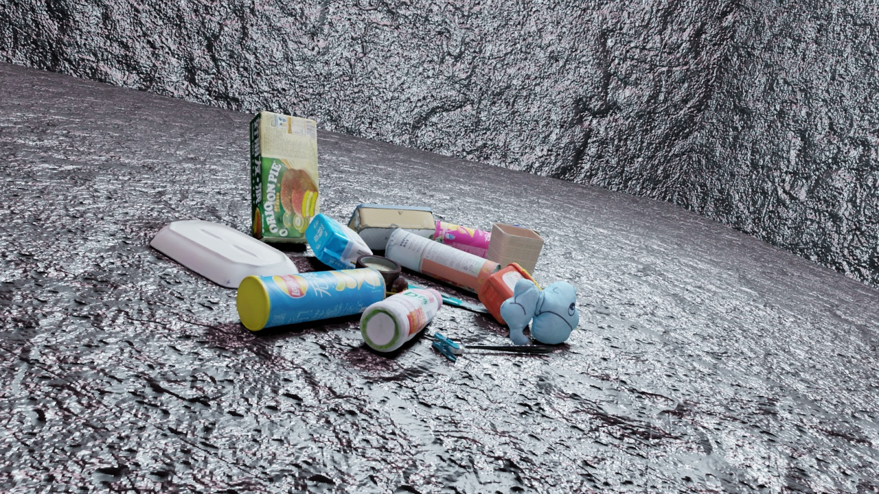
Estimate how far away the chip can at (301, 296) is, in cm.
88.5
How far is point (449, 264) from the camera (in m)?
1.161
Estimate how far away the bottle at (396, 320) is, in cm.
91.7
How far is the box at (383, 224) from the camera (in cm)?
128.6
